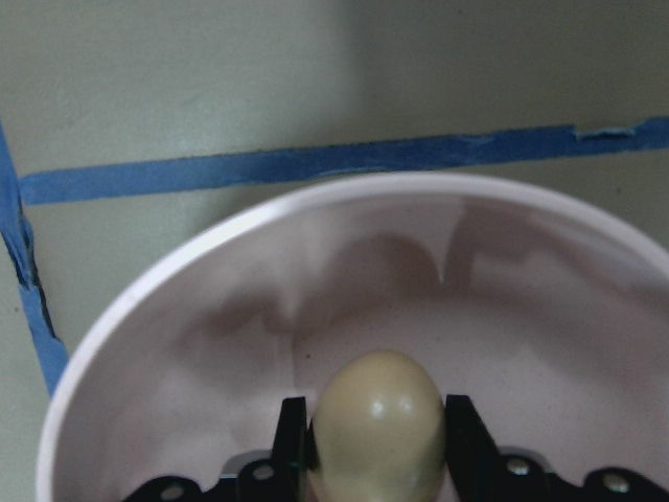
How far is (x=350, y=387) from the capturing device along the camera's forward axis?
141 mm

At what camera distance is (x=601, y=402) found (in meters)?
0.173

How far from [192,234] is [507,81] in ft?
0.343

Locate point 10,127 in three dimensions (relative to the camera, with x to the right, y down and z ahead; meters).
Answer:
(-0.093, -0.035, 0.137)

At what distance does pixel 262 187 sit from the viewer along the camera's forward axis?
0.480ft

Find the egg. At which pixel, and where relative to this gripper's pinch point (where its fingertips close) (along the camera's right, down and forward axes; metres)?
(377, 417), offset (-0.001, -0.011, -0.025)

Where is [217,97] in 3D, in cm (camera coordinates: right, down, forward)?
(-3.4, -4.3, 13.7)

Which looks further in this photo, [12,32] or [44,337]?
[44,337]

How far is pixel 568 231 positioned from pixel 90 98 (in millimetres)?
147

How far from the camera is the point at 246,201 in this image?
147 millimetres

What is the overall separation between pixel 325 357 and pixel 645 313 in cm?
10.9

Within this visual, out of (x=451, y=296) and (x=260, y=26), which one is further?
(x=451, y=296)

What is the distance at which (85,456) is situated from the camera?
0.104m

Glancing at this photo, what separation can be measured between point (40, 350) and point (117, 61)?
9.7 cm

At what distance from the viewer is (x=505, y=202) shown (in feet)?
0.476

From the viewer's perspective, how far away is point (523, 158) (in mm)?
148

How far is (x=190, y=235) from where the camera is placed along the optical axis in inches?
5.87

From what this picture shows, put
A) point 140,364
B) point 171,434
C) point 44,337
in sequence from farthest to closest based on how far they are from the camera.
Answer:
point 44,337 → point 171,434 → point 140,364
